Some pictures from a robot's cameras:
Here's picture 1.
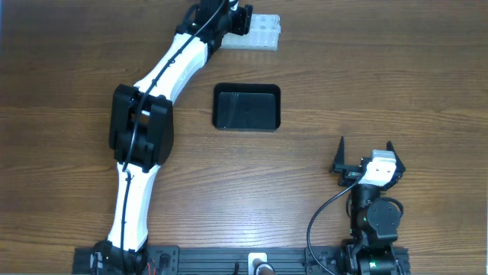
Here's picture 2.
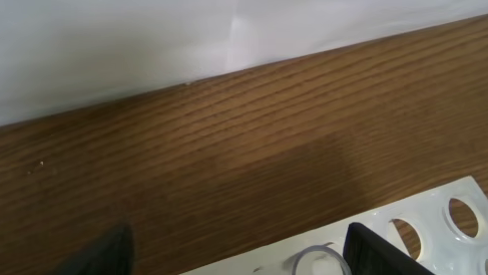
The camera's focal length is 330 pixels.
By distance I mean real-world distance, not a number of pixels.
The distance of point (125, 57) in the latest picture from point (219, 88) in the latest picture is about 0.08 m.
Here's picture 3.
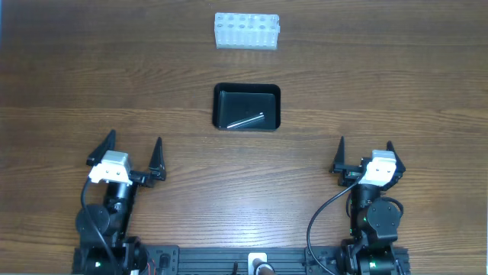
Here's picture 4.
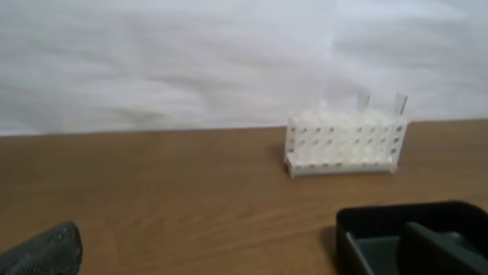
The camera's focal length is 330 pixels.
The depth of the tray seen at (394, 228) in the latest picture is 0.40 m.
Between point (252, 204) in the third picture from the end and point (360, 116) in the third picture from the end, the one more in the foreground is point (252, 204) in the third picture from the end.
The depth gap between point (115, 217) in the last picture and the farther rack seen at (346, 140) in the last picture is 0.09 m.
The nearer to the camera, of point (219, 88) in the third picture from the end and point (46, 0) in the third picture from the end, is point (46, 0) in the third picture from the end.
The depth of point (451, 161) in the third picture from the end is 0.26 m.
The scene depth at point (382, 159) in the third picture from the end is 0.25 m.
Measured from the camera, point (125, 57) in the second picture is 0.22 m away.
